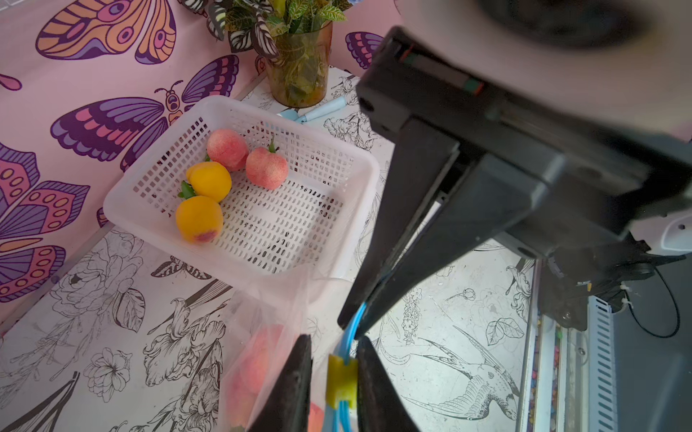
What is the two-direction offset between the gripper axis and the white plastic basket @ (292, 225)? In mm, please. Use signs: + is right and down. -80, 139
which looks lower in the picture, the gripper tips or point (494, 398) point (494, 398)
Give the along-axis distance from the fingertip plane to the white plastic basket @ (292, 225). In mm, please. 332
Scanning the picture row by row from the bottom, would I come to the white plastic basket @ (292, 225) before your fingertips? no
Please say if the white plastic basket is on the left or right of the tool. left
